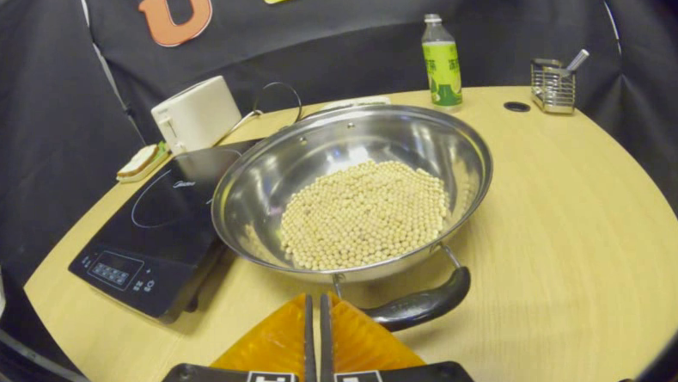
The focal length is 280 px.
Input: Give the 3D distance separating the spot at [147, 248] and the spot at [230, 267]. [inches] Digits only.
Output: 4.1
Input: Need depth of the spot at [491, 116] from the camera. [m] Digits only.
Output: 0.438
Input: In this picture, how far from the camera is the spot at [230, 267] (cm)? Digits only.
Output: 27.6
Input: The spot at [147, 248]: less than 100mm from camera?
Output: no
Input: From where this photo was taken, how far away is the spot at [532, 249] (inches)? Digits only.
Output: 8.1
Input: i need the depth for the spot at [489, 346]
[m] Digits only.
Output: 0.150
